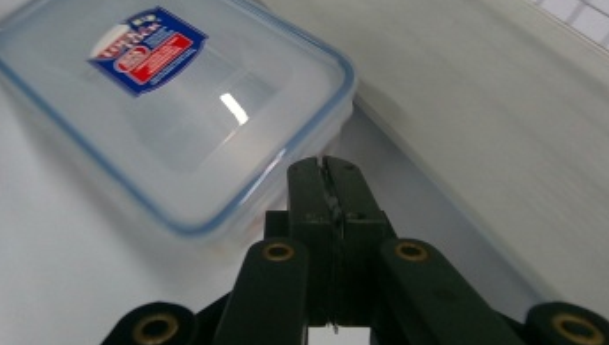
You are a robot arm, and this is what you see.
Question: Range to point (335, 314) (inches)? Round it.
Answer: 3 in

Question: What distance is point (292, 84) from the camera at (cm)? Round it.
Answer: 19 cm

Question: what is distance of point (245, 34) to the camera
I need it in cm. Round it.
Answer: 21 cm

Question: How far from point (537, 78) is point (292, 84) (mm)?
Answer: 175 mm

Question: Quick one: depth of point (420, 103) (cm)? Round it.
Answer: 25 cm

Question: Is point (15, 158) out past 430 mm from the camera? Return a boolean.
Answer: False

